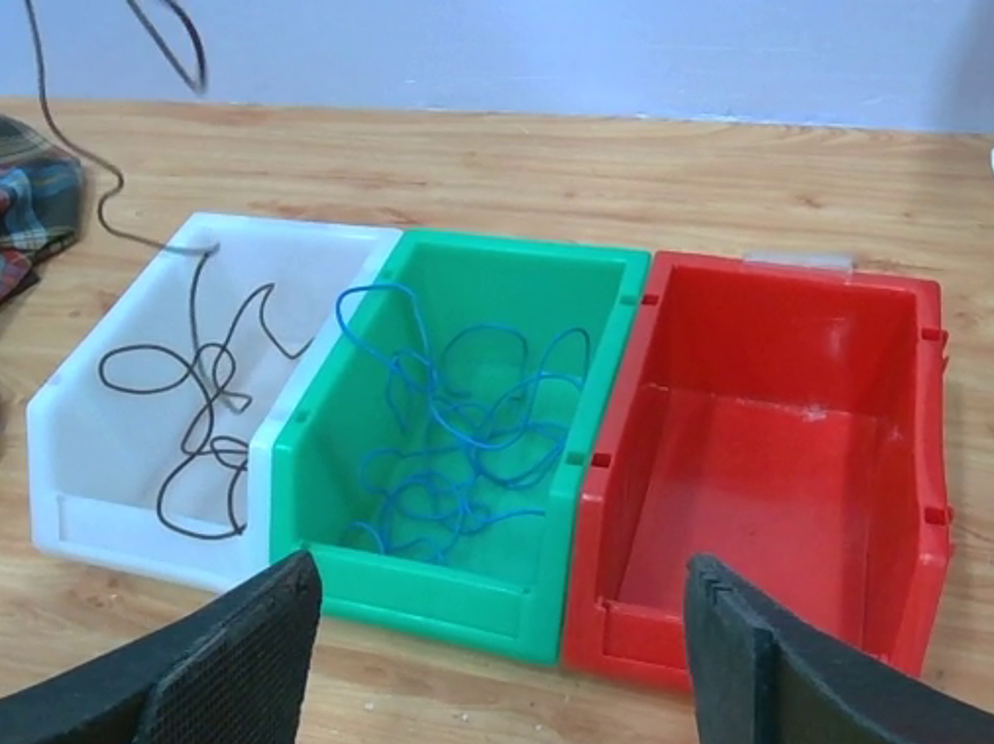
Query: if the gripper shifts left, is it moving toward the white plastic bin at (107, 432)?
1) No
2) Yes
Result: 2
Query: To line up with the green plastic bin at (478, 599), should the gripper sidestep left or right?
1) right
2) left
Result: 2
Query: To reach the green plastic bin at (478, 599), which vertical direction in the picture must the white plastic bin at (107, 432) travel?
1) up
2) down
Result: 2
